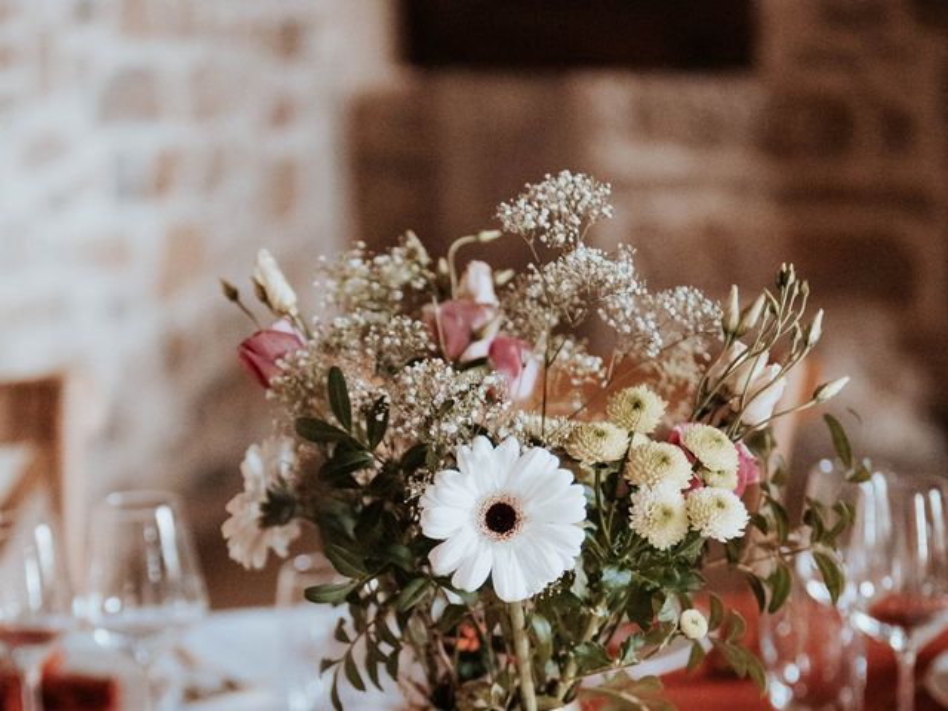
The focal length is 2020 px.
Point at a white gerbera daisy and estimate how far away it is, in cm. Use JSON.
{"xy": [504, 519], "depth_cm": 110.2}
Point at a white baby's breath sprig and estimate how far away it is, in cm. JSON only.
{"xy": [557, 209], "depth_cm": 116.3}
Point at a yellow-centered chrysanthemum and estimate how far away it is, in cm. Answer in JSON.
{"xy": [658, 465], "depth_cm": 111.8}
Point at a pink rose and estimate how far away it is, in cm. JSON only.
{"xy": [462, 329], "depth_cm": 124.8}
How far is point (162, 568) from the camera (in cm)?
150.2
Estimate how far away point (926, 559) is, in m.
1.45
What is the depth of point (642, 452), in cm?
112.5
